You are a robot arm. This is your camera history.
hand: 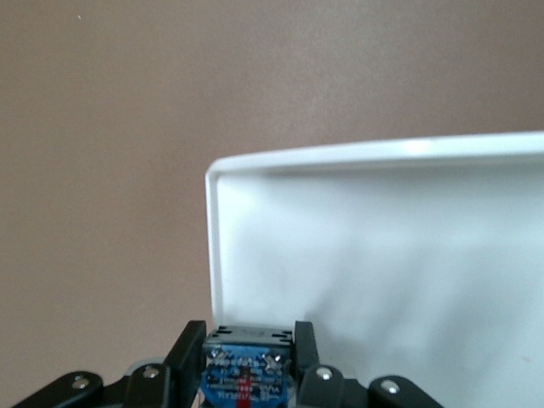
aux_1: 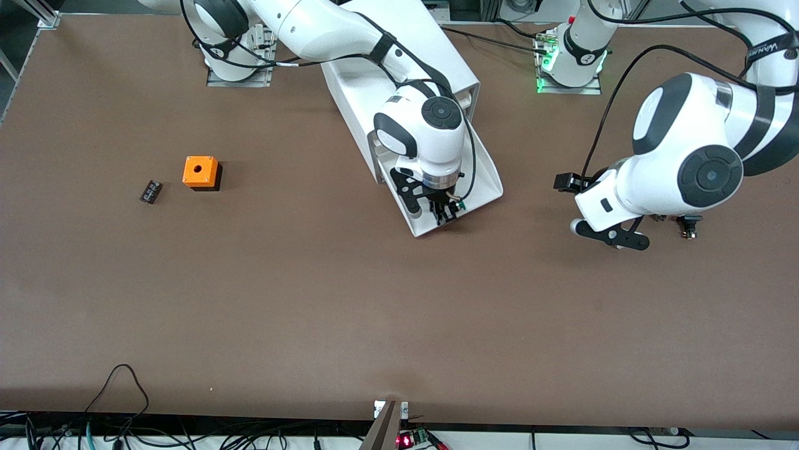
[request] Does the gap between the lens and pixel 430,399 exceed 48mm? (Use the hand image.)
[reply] Yes
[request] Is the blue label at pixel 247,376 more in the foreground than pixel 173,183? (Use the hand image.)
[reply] Yes
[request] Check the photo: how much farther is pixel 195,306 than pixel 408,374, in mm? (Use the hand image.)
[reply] Around 93mm, I think.
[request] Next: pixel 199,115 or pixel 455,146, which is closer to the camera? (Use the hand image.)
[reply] pixel 455,146
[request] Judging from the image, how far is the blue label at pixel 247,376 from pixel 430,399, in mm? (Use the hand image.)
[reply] Somewhere around 62mm.
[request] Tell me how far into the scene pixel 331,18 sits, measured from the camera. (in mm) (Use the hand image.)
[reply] Close to 230mm.
